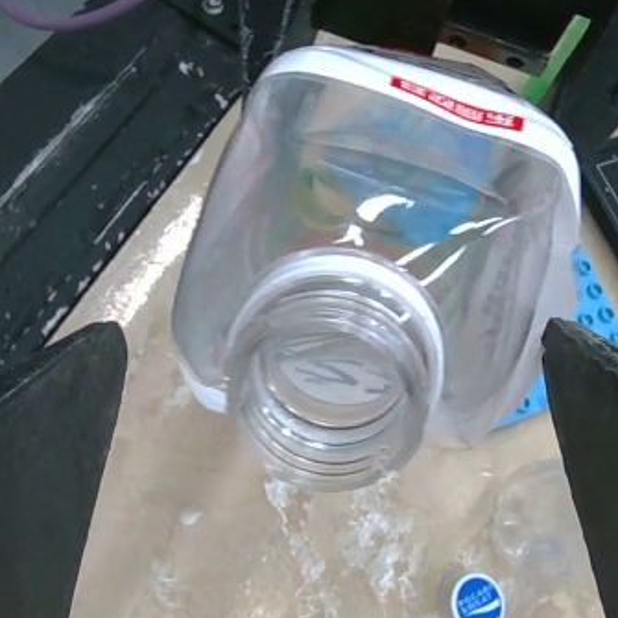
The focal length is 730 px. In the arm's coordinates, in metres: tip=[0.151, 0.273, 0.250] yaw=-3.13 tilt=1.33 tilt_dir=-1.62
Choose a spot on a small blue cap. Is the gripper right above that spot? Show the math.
Small blue cap: pixel (478, 600)
Going straight down, the gripper lands at: (332, 339)
Error right in the image: about 0.134 m
Error up in the image: about -0.050 m
Image right, in the arm's axes = (cos(yaw), sin(yaw)) = (cos(-3.13), sin(-3.13)) = (-1.000, -0.012)
Image up, in the arm's axes = (-sin(yaw), cos(yaw)) = (0.012, -1.000)
Move = error right * image right + error up * image up = 0.134 * (-1.000, -0.012) + (-0.050) * (0.012, -1.000) = (-0.135, 0.048) m
New position = tip + move = (0.151, 0.273) + (-0.135, 0.048) = (0.016, 0.321) m
Length of the move = sqrt((-0.135)^2 + 0.048^2) = 0.143 m
Lined up (within 0.02 m)? 0.143 >= 0.02, so no
